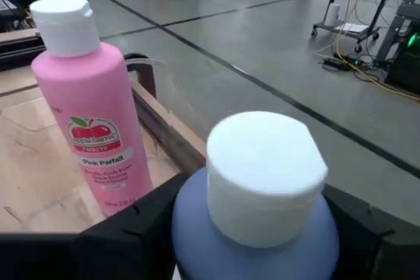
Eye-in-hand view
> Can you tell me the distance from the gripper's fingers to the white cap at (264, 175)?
5.9 centimeters.
